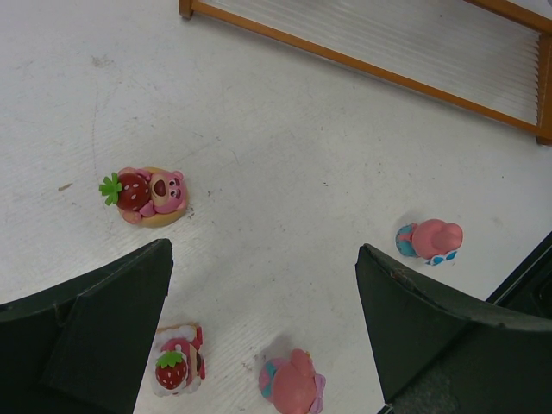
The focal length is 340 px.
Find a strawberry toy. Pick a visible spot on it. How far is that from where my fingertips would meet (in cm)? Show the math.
Where the fingertips would meet: at (262, 249), depth ≈ 14.9 cm
Strawberry toy: at (127, 190), depth ≈ 26.2 cm
Ahead = object depth − fingertip depth = 26.2 − 14.9 = 11.3 cm
Right of the fingertips ≈ -10.9 cm
Down from the fingertips ≈ -3.3 cm
Total distance = √(ahead² + right² + down²) = √(11.3² + (-10.9)² + (-3.3)²) = 16.0 cm
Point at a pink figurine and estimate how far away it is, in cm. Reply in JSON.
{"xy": [290, 383], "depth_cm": 26.7}
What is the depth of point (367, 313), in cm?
13.1
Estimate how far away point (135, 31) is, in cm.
34.4
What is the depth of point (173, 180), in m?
0.291
